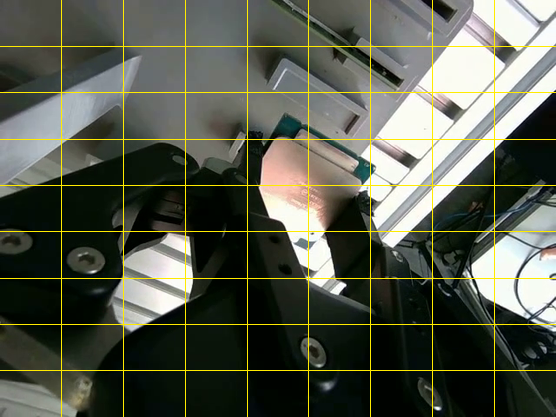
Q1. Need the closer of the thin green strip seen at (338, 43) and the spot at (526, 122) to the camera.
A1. thin green strip seen at (338, 43)

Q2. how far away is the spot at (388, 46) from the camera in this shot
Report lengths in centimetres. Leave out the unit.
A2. 18.4

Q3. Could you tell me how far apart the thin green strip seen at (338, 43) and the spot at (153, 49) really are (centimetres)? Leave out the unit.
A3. 10.0

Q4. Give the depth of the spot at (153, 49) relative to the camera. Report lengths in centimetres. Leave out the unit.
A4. 18.8

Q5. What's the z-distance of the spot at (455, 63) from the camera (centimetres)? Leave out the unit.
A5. 19.6

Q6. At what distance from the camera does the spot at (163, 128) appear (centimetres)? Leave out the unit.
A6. 21.3

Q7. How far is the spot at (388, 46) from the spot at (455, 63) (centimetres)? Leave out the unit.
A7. 4.4

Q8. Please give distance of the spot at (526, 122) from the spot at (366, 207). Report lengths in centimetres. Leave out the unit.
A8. 114.9

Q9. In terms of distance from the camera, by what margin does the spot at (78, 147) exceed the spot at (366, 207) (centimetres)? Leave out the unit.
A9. 7.8

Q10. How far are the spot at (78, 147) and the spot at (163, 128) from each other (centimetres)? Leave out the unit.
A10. 5.9

